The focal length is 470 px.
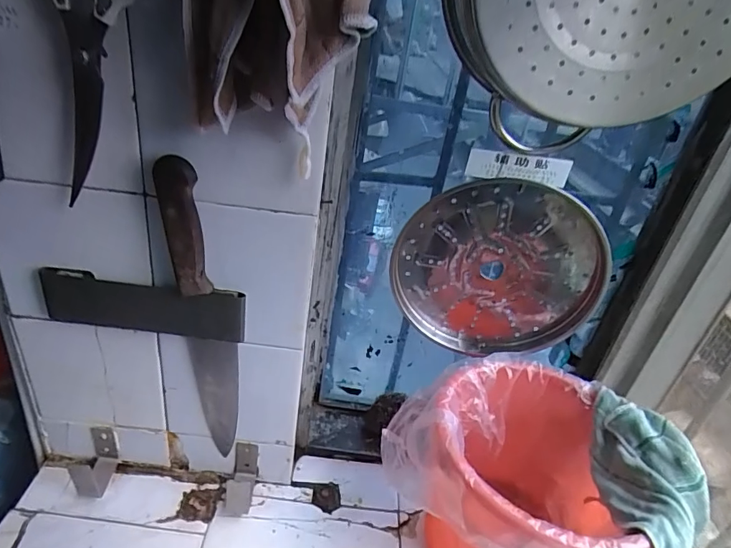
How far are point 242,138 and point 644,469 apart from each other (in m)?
0.463

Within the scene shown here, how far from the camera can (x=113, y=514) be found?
0.520 metres

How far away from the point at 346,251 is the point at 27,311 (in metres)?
0.348

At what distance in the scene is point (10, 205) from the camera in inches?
15.47

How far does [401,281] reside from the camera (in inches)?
23.24

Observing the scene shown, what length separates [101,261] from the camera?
0.421 metres

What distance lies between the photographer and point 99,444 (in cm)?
54.8

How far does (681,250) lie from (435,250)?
0.258m

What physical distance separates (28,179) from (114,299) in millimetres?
130

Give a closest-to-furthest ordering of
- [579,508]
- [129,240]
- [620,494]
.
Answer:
[129,240] → [620,494] → [579,508]

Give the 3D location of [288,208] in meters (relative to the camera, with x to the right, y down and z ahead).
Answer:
(-0.067, -0.057, 0.402)

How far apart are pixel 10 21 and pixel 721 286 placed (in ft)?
2.363

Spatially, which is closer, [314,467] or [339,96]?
[339,96]

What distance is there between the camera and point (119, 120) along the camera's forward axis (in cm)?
36.9

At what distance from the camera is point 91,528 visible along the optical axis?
50.4cm

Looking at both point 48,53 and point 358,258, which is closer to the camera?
point 48,53

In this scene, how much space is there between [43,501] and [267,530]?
0.265 metres

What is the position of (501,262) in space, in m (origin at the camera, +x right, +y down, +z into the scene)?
(0.159, -0.014, 0.567)

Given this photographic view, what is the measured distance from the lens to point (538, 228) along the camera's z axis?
0.534 m

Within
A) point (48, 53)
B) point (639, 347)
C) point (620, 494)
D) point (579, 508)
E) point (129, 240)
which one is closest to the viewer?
point (48, 53)

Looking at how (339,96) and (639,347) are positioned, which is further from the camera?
(639,347)

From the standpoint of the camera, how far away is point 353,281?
0.594 m

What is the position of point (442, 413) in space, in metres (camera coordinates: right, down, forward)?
(0.075, 0.140, 0.475)
